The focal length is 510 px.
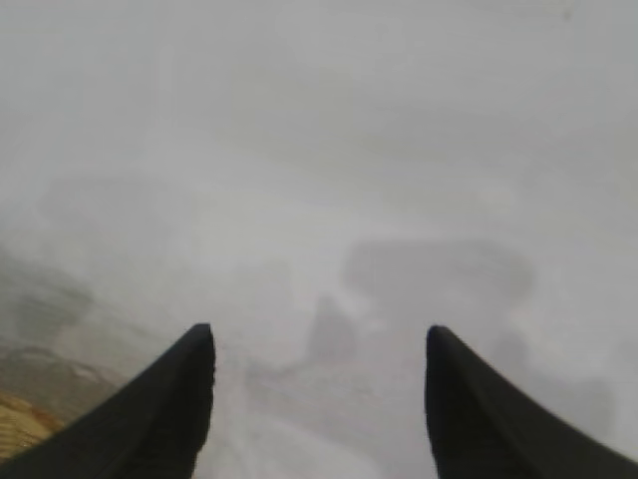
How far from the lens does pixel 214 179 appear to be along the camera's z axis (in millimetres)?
318

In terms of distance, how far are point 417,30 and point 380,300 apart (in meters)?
0.164

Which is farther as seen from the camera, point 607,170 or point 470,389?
point 607,170

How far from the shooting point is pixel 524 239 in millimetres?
272

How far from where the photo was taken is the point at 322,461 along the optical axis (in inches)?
10.55

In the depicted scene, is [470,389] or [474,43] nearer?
[470,389]

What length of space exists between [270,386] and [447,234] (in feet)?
0.417

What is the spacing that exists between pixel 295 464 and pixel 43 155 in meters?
0.259

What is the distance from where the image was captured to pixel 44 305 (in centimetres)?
31.8

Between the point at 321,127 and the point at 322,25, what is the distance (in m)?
0.069

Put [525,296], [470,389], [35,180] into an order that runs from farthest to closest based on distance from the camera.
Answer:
[35,180] > [525,296] > [470,389]

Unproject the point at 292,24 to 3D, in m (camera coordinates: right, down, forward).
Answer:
(-0.019, -0.131, 0.330)

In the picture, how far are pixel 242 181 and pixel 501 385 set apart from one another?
0.242 m

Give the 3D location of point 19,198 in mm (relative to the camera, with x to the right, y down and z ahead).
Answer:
(-203, -20, 346)

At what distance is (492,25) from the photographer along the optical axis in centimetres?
30.1

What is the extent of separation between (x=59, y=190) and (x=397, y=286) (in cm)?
23.1

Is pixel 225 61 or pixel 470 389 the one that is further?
pixel 225 61

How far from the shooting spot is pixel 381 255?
0.931ft

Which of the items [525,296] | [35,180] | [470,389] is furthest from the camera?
[35,180]

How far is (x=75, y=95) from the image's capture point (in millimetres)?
355

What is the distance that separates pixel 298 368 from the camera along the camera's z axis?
279 millimetres

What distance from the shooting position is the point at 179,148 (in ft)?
1.077

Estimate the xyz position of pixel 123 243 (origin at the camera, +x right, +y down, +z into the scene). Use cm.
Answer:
(-12.5, 1.0, 32.2)
